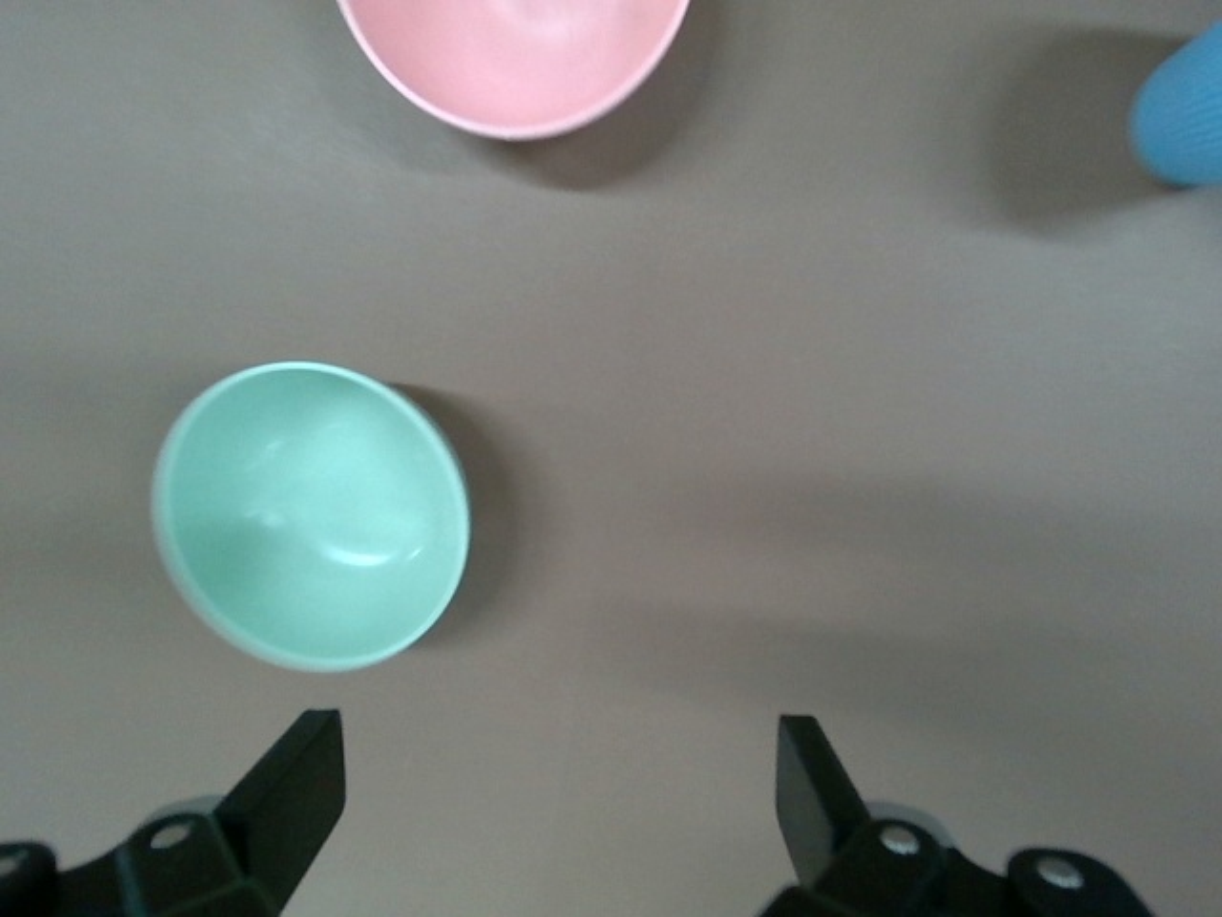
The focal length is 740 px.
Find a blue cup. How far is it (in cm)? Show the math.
Location: (1184, 106)
Edge pixels: (1175, 52), (1175, 184)
Apparent size = 184 - 52 = 132 px
True size ≈ 4.9 cm
Distance = focal length * true size / apparent size = 740 * 4.9 / 132 = 27.5 cm
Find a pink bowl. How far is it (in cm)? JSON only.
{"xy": [512, 60], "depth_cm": 31.2}
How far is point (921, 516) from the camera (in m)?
0.347
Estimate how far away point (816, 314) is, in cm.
33.3
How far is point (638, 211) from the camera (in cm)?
33.0
